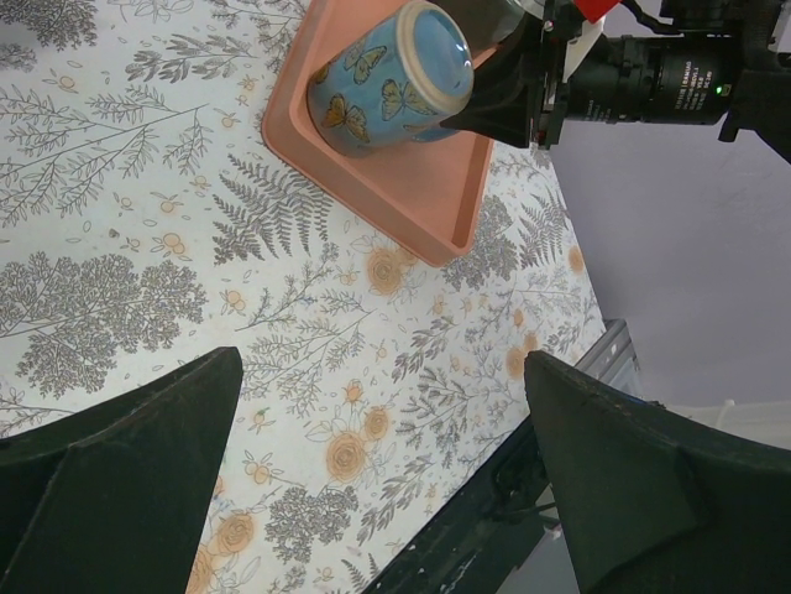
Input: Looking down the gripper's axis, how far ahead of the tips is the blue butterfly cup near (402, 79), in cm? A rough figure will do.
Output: 25 cm
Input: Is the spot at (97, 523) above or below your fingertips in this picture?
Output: below
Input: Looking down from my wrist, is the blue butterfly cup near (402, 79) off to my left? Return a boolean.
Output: false
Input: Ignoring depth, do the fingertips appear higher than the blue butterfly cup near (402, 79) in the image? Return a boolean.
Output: false
